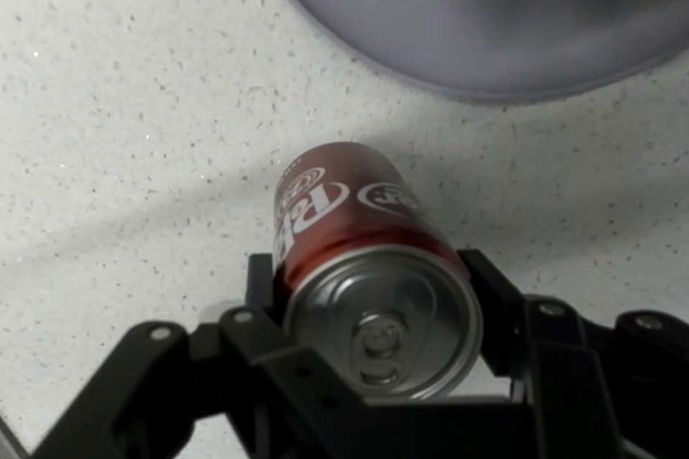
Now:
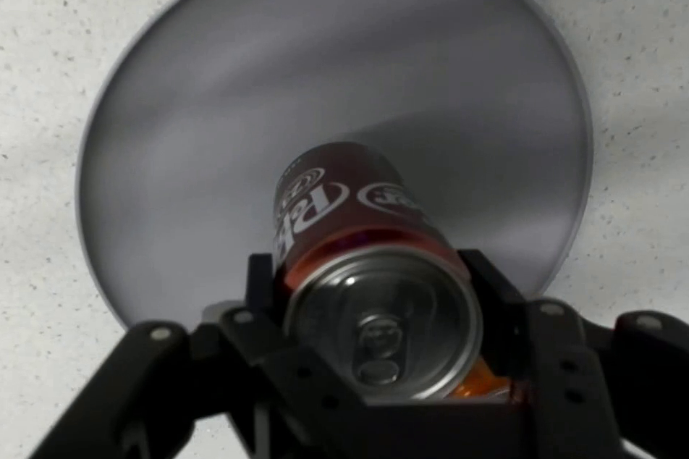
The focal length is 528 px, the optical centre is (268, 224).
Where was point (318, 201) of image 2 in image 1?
moved
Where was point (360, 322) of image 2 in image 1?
moved
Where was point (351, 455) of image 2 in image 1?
on the gripper
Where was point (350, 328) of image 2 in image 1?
moved
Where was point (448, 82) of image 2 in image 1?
out of view
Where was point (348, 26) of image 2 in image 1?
out of view
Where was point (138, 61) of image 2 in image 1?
out of view
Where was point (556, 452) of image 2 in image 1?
on the gripper
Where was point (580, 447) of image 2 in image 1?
on the gripper
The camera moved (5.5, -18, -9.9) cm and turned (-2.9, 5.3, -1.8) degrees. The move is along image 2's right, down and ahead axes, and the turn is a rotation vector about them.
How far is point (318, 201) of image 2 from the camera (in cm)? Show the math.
Match in image 1: it moved, so can't triangulate
Estimated depth: about 16.6 cm
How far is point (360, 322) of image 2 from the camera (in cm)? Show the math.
Match in image 1: it moved, so can't triangulate
Estimated depth: about 14.5 cm
